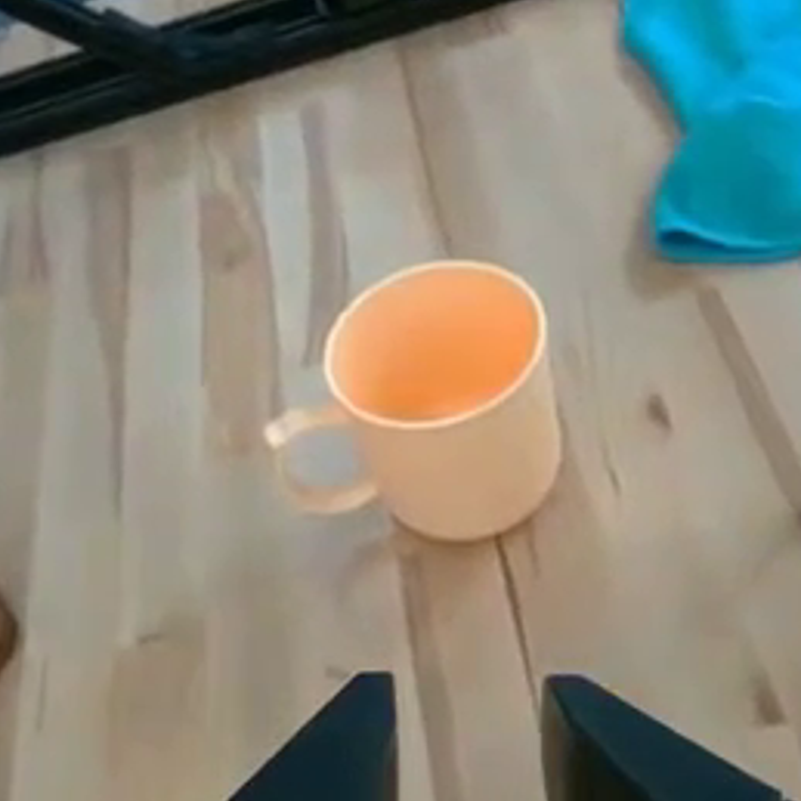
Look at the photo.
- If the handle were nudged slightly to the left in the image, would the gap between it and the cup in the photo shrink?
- No
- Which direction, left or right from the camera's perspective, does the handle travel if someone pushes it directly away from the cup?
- Left
